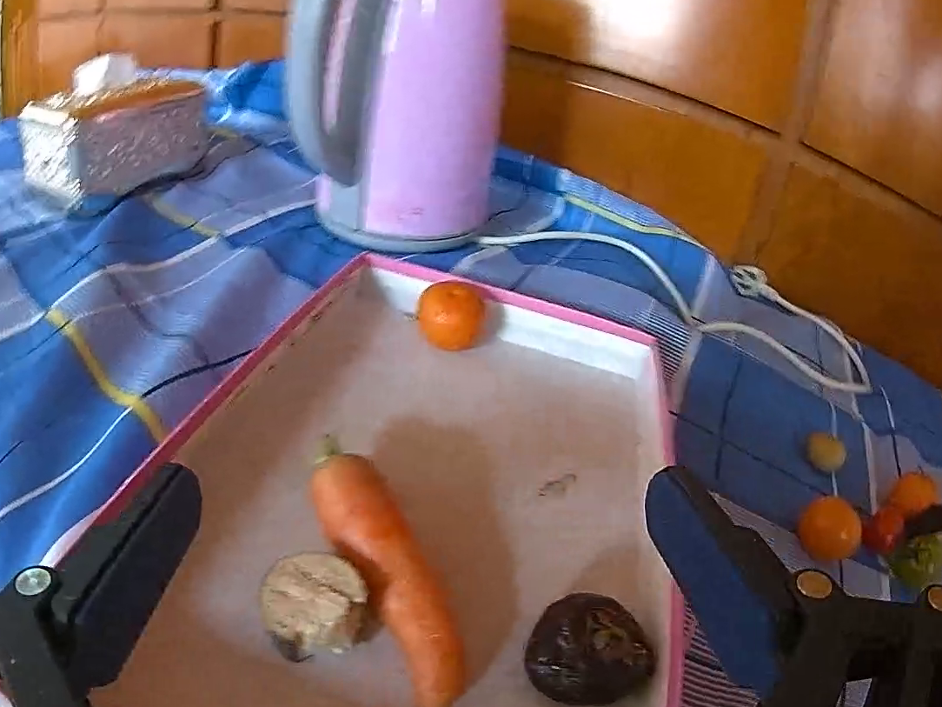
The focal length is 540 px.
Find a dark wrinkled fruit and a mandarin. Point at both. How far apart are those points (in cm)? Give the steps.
Dark wrinkled fruit: pixel (588, 661), depth ≈ 13.3 cm
Mandarin: pixel (451, 315), depth ≈ 29.3 cm
Gap in the image plane ≈ 11.0 cm
Depth gap = 29.3 - 13.3 = 16.0 cm
Distance = √(gap in the image plane² + depth gap²) = √(11.0² + 16.0²) = 19.4 cm
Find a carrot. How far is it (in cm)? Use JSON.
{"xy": [390, 565], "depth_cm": 15.7}
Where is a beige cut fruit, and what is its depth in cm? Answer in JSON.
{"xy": [315, 604], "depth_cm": 13.9}
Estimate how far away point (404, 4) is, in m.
0.316
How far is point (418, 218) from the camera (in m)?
0.391
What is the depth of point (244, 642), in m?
0.144
